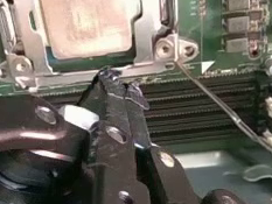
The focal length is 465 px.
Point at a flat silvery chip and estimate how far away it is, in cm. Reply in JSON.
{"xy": [82, 15], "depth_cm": 21.0}
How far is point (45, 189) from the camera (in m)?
0.11
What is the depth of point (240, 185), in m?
0.24
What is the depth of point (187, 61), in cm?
23.0
